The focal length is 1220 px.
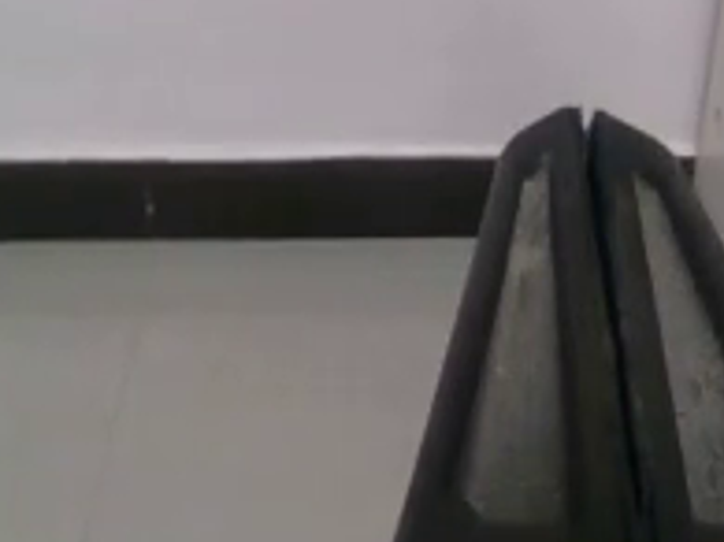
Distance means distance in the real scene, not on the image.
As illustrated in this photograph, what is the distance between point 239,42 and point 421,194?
14.3 centimetres

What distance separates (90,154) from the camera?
0.731 m

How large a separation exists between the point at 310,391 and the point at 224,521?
89 mm

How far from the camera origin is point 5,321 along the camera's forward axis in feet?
2.403

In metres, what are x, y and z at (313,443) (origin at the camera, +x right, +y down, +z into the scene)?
(-0.025, 0.092, 0.669)

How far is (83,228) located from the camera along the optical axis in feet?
2.475

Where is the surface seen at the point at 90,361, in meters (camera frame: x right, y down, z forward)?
(-0.151, 0.050, 0.712)

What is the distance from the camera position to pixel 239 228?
75.3cm

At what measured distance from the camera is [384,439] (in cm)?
67.0

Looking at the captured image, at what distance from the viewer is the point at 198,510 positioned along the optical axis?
0.646 metres

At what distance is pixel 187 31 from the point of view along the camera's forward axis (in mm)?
677

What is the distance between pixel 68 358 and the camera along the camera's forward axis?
0.714 metres

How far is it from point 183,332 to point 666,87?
31.4 centimetres

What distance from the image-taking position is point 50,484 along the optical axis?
26.00 inches

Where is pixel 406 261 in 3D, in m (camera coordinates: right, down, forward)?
(0.028, -0.006, 0.749)
